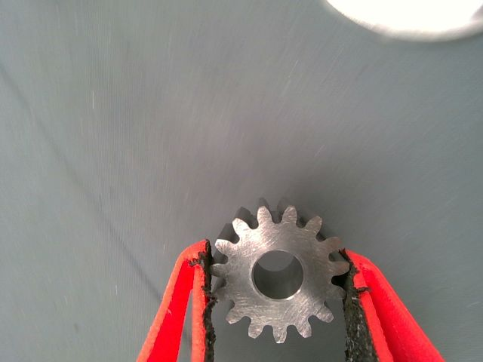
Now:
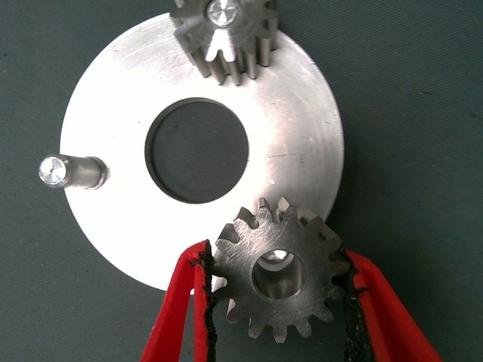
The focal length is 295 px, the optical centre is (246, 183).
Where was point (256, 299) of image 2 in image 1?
moved
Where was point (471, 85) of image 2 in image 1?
out of view
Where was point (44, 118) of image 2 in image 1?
out of view
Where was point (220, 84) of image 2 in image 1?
out of view
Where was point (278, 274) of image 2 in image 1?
on the gripper
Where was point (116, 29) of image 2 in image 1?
out of view
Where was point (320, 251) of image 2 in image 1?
on the gripper
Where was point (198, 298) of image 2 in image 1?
on the gripper
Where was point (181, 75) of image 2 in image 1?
out of view
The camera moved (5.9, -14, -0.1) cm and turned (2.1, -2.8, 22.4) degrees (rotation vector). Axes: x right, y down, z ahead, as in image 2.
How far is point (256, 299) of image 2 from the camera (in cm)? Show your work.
In image 1: it moved, so can't triangulate
Depth ≈ 8.4 cm
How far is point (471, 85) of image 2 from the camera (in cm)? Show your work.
In image 1: out of view, so can't triangulate
Depth ≈ 13.4 cm
